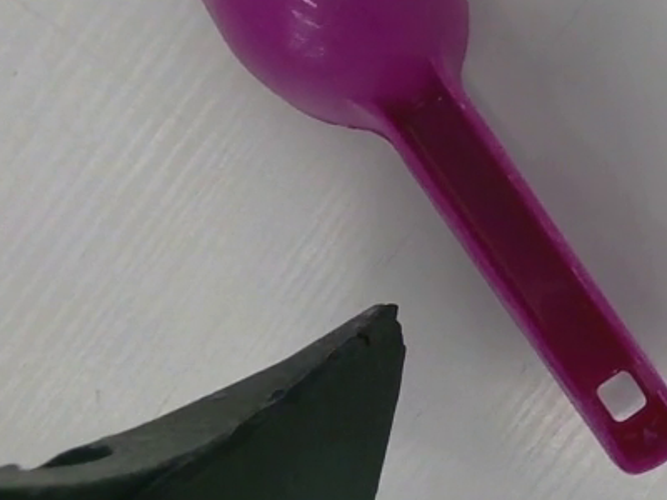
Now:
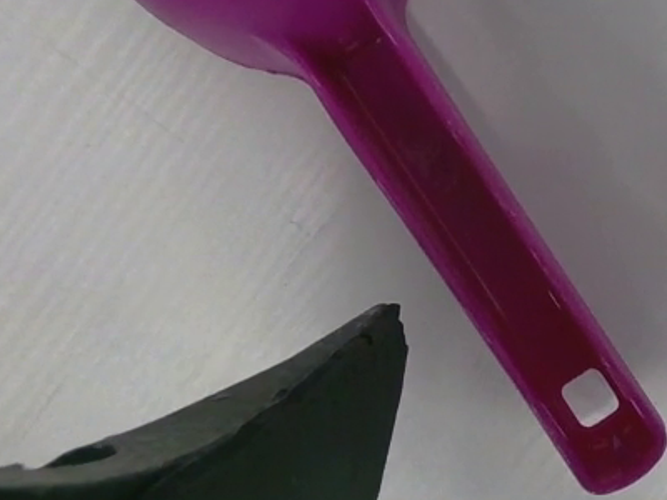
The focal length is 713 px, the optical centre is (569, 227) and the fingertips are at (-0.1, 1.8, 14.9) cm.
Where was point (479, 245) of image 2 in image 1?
[525, 263]
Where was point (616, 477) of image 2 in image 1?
[648, 460]
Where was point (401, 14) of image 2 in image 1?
[459, 77]
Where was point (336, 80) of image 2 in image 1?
[406, 133]
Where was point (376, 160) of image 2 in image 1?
[444, 195]
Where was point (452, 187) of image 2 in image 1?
[504, 215]
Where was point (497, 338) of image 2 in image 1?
[544, 346]
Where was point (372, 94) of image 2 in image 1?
[439, 141]
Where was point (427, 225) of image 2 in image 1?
[481, 252]
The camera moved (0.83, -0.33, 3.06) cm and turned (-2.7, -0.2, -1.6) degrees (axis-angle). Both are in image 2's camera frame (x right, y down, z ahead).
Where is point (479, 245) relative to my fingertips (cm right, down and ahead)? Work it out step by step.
In image 1: (525, 263)
Lens distortion: small
With the camera's turn undone = (525, 263) rotated by (2.7, 0.2, 1.6) degrees = (527, 228)
Parallax in x = 527 - 479 = 48 px
Pixels from centre = 527 - 569 = -42 px
Depth = (focal length * move right - pixels from centre * move ahead) / parallax = (713 * 0.83 - (-42) * 3.06) / 48 = (591.79 - (-128.52)) / 48 = 720.31 / 48 = 15.0 cm
Right of the camera = (x - centre x) * depth / focal length = (479 - 569) * 15.0 / 713 = -1.9 cm
Down from the camera = (y - centre y) * depth / focal length = (245 - 227) * 15.0 / 713 = 0.4 cm
From the fingertips = (right, down, depth) - fingertips = (-1.9, 0.4, 15.0) - (-0.1, 1.8, 14.9) = (-1.8, -1.4, 0.1) cm
Between the fingers? maybe
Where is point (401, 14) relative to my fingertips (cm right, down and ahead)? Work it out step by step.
In image 1: (459, 77)
Lens distortion: small
With the camera's turn undone = (459, 77) rotated by (2.7, 0.2, 1.6) degrees = (465, 39)
Parallax in x = 465 - 401 = 64 px
Pixels from centre = 465 - 569 = -104 px
Depth = (focal length * move right - pixels from centre * move ahead) / parallax = (713 * 0.83 - (-104) * 3.06) / 64 = (591.79 - (-318.24)) / 64 = 910.03 / 64 = 14.2 cm
Right of the camera = (x - centre x) * depth / focal length = (401 - 569) * 14.2 / 713 = -3.3 cm
Down from the camera = (y - centre y) * depth / focal length = (14 - 227) * 14.2 / 713 = -4.2 cm
From the fingertips = (right, down, depth) - fingertips = (-3.3, -4.2, 14.2) - (-0.1, 1.8, 14.9) = (-3.2, -6.0, -0.7) cm
Between the fingers? no
